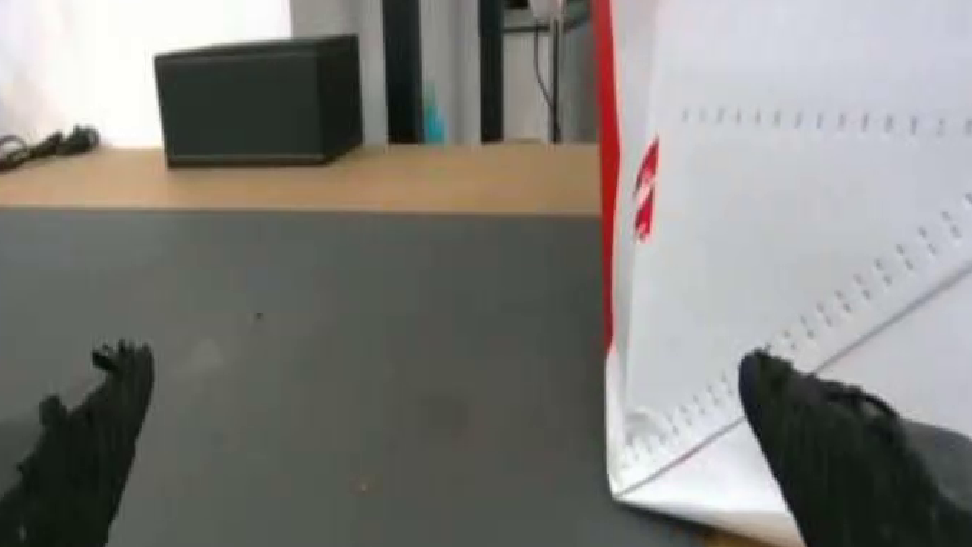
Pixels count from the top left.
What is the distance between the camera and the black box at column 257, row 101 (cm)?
75.0 cm

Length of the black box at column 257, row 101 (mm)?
231 mm

